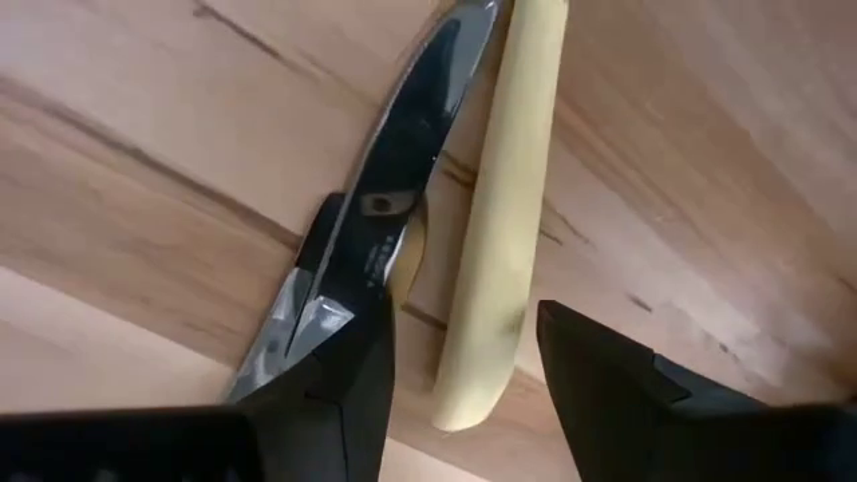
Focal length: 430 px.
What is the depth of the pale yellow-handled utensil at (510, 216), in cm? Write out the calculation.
True span ≈ 1.6 cm
Edges: (471, 208), (539, 222)
Span in the image = √((539 - 471)² + (222 - 208)²) = 69 px
Distance = focal length · true span / span in the image = 430 · 1.6 / 69 = 10.0 cm
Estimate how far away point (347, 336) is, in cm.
8.1
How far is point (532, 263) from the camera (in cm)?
10.6
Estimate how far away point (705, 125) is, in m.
0.101
